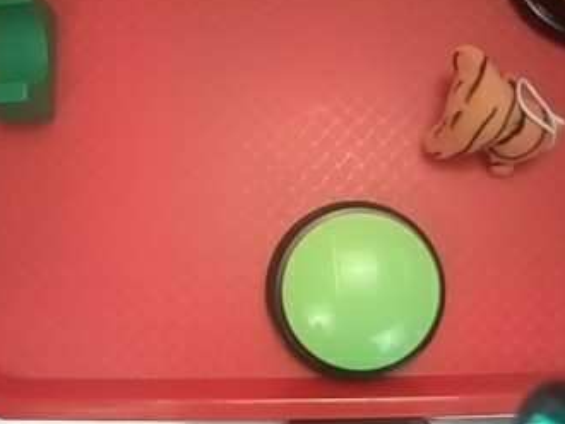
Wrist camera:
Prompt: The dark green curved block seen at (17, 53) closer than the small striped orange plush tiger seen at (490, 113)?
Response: nope

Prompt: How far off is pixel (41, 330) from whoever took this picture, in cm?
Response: approx. 28.5 centimetres

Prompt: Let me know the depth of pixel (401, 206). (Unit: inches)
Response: approx. 11.4 inches

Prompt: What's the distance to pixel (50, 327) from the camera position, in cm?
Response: approx. 28.5 centimetres

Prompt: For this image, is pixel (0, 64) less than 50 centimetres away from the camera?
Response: yep

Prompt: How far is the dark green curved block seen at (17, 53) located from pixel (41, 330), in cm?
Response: approx. 14.3 centimetres

